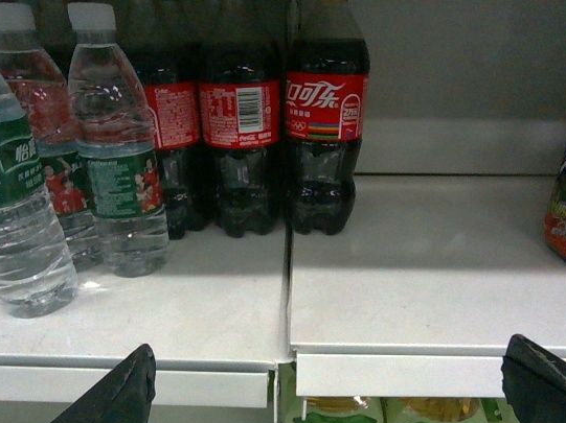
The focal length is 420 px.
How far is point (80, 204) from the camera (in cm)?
36.6
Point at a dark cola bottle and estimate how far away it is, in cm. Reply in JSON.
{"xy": [329, 60], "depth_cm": 36.5}
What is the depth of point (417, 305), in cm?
34.2
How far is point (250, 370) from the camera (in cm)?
30.4
